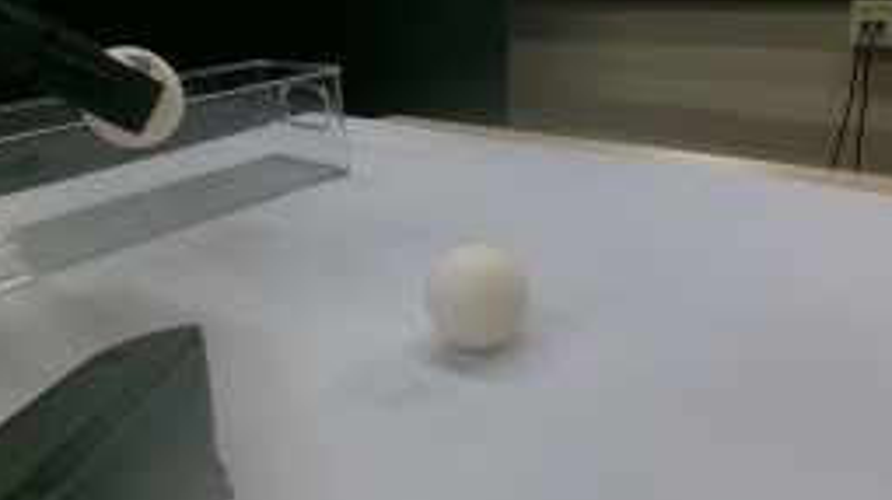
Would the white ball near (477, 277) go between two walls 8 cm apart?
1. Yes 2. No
1.
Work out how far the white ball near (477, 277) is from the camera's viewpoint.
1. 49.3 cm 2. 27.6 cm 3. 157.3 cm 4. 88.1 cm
2.
